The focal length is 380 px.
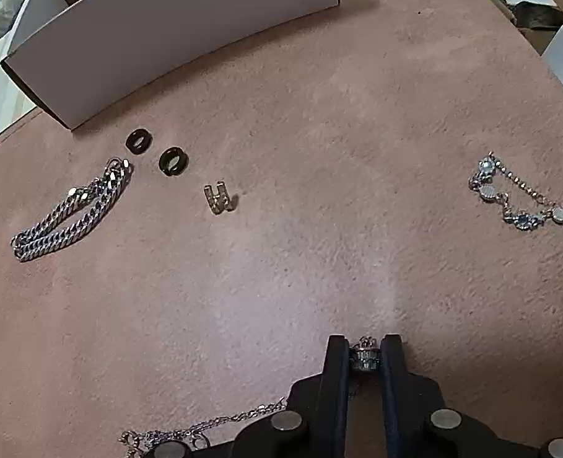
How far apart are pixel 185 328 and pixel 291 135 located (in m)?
0.094

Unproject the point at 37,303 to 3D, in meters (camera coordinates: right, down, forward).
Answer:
(-0.132, 0.036, 0.169)

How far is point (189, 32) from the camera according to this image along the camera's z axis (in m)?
0.184

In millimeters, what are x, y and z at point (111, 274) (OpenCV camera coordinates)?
(-80, 19, 163)

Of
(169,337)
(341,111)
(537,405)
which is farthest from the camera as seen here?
(341,111)

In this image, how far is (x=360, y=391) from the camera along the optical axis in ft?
0.402

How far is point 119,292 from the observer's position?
15.8 centimetres

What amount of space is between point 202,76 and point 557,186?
0.186 m

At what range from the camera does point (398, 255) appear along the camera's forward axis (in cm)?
13.7

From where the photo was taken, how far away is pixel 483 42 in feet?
0.553

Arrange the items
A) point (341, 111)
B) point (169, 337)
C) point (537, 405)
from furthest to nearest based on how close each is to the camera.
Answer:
1. point (341, 111)
2. point (169, 337)
3. point (537, 405)

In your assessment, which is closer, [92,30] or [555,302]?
[555,302]

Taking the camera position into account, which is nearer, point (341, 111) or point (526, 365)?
point (526, 365)

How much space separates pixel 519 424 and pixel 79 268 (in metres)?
0.202

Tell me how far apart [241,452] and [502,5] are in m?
0.718

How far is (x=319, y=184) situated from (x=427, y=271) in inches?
2.19

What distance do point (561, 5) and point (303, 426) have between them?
2.390 ft

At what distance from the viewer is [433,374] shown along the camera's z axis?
11.9 centimetres

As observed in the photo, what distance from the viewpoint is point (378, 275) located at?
0.447 ft

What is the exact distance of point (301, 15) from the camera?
0.198 m

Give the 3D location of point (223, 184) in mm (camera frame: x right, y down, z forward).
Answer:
(-25, -19, 164)

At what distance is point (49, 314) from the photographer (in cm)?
16.4
